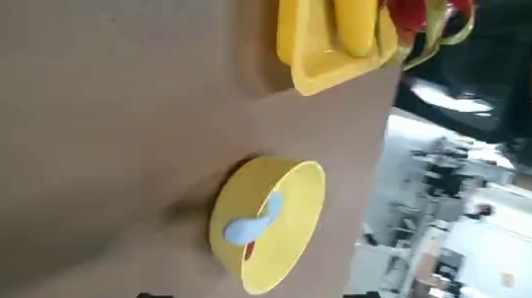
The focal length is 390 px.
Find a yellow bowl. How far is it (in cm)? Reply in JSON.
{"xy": [261, 263], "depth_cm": 33.7}
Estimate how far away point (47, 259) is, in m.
0.19
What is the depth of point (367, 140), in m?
0.59
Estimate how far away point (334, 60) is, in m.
0.36
